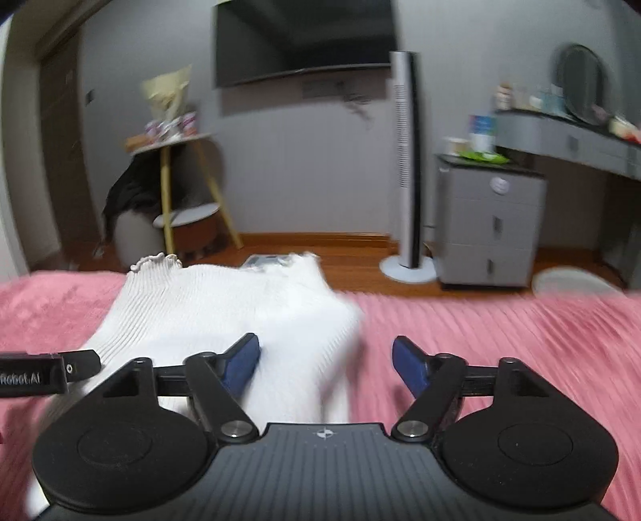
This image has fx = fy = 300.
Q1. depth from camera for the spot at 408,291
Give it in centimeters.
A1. 123.6

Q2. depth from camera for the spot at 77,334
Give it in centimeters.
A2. 23.9

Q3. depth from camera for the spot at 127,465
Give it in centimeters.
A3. 3.7

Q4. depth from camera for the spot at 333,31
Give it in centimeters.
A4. 109.9

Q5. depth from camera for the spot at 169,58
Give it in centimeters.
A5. 133.7

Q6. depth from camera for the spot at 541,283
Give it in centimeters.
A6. 116.2

